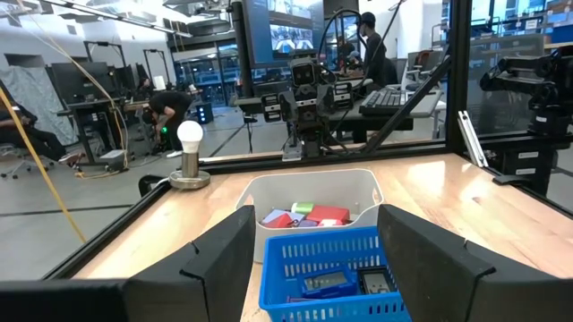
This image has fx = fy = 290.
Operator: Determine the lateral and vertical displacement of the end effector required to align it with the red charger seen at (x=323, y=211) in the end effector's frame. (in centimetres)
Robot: Right 4.3 centimetres; down 16.8 centimetres
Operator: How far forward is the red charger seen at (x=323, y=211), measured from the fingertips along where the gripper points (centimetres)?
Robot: 30.4 centimetres
